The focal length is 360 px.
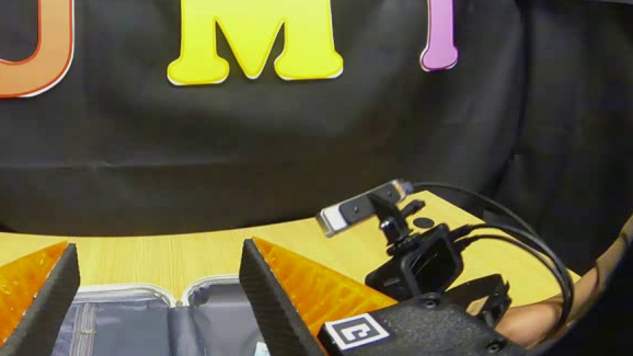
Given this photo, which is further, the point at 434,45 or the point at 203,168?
the point at 434,45

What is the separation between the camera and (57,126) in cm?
46.5

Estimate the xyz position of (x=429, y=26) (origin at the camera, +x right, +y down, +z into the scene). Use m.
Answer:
(0.299, -0.360, 0.728)

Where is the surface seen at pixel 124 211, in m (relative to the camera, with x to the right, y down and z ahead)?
(-0.349, 0.086, 0.582)

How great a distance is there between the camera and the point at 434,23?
2.393ft

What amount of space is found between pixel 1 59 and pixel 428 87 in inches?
35.53

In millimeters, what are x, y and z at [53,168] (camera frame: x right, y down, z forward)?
(-455, 2, 488)

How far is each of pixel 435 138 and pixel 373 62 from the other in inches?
11.53

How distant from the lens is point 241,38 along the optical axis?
0.550 m

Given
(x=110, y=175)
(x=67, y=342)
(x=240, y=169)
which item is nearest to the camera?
(x=67, y=342)

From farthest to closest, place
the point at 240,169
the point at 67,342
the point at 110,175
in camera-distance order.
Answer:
the point at 240,169 > the point at 110,175 > the point at 67,342

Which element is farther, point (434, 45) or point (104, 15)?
point (434, 45)

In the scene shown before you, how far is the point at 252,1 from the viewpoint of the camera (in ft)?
1.751

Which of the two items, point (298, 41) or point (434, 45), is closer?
point (298, 41)

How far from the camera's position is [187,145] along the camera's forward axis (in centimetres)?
58.5

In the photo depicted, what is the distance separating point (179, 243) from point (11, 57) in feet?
1.640

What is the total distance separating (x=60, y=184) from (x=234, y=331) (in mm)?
425

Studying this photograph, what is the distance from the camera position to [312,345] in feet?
0.290

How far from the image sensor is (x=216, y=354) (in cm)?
38.7

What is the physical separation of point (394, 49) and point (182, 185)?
0.542 m

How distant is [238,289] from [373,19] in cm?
61.6

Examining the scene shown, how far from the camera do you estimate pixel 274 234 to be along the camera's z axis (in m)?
0.697

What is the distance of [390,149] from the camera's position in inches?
31.50
